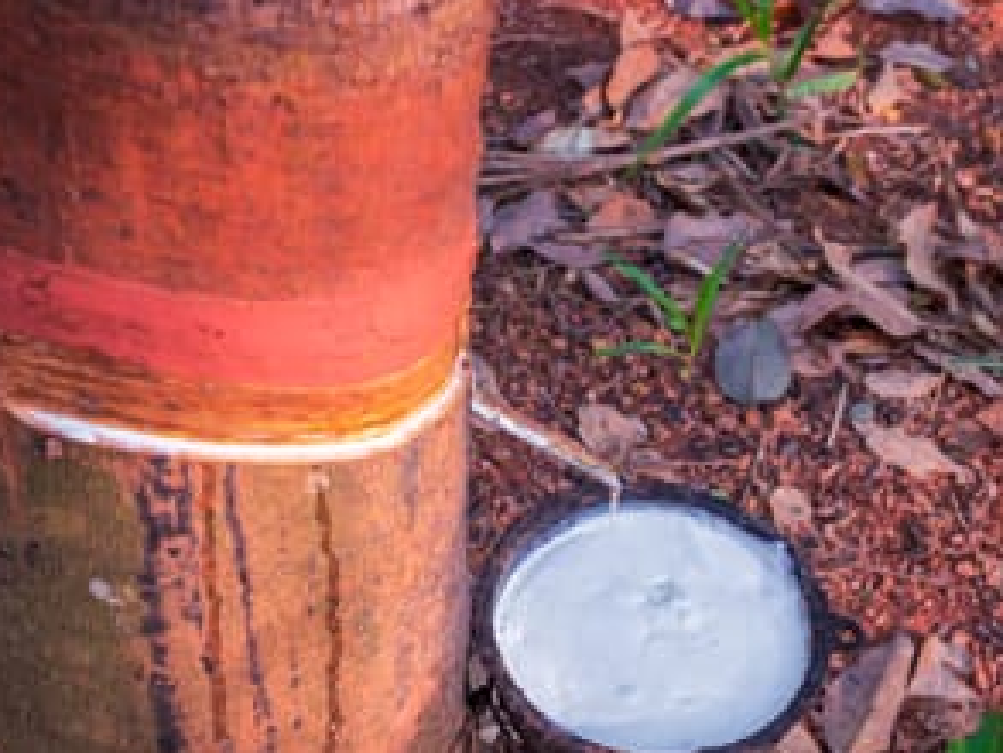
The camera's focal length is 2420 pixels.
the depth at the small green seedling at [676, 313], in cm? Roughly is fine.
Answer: The depth is 115 centimetres.
